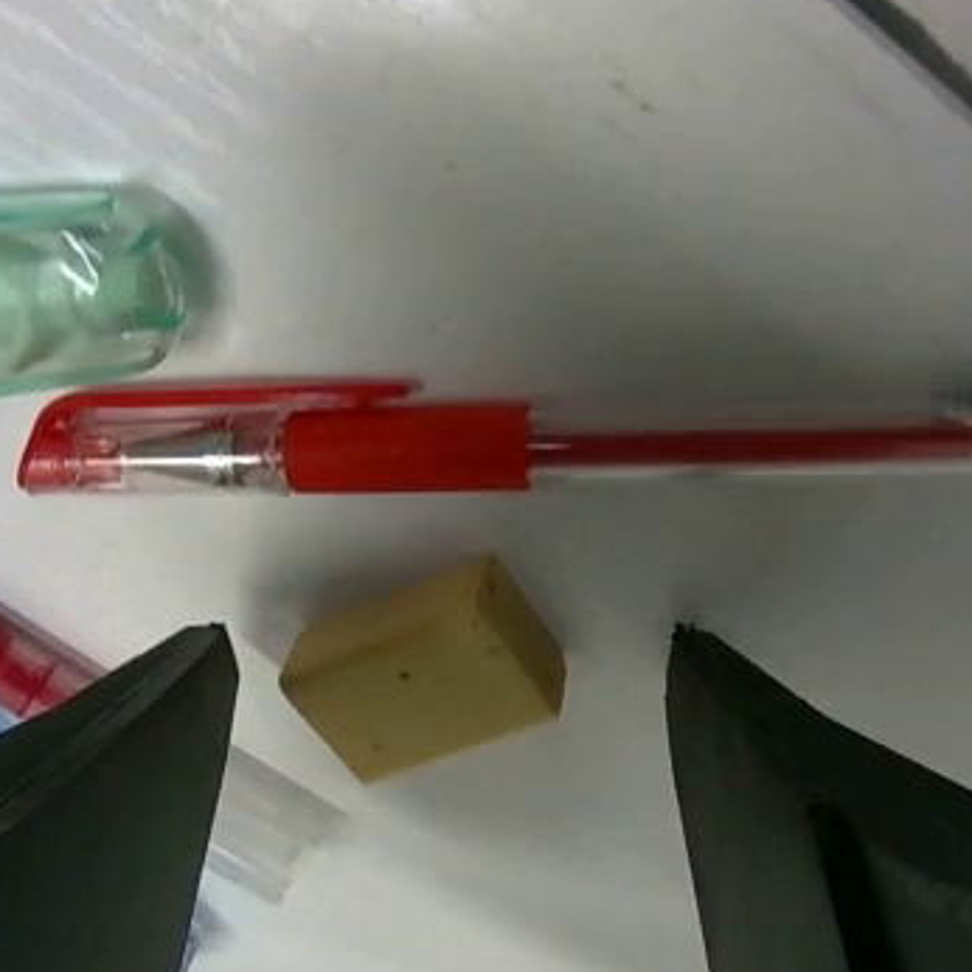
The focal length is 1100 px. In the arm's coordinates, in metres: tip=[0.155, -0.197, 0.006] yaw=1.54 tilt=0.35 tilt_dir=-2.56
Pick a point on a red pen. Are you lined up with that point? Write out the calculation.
Red pen: at (285, 434)
Spot straight below the gripper: (441, 657)
Gap right in the image ≈ -0.018 m
Gap up in the image ≈ 0.033 m
Image right, in the arm's axes = (cos(yaw), sin(yaw)) = (cos(1.54), sin(1.54)) = (0.031, 1.000)
Image up, in the arm's axes = (-sin(yaw), cos(yaw)) = (-1.000, 0.031)
Move = gap right × image right + gap up × image up = -0.018 × (0.031, 1.000) + 0.033 × (-1.000, 0.031) = (-0.034, -0.017) m
New position = tip + move = (0.155, -0.197) + (-0.034, -0.017) = (0.121, -0.214) m
Length of the move = √((-0.034)² + (-0.017)²) = 0.038 m
Lined up (within 0.02 m)? 0.038 ≥ 0.02, so no
